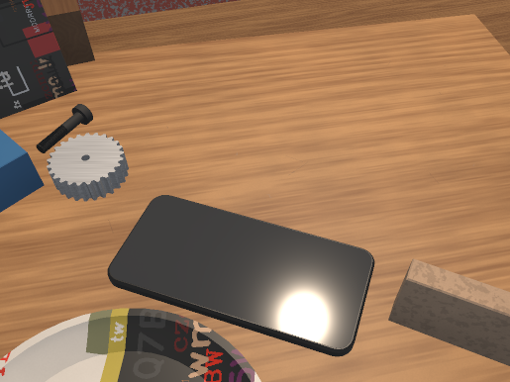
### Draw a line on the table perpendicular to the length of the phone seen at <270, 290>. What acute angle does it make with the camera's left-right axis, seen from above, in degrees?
69

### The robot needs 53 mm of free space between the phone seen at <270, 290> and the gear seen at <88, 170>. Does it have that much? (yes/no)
No

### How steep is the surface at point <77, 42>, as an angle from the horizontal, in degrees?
90

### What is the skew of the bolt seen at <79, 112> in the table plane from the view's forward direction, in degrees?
30

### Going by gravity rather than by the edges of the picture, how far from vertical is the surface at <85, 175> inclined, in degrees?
90

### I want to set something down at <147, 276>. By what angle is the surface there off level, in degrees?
0

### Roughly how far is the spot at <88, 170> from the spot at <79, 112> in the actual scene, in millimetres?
69

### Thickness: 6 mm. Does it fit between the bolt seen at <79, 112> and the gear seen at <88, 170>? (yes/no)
Yes

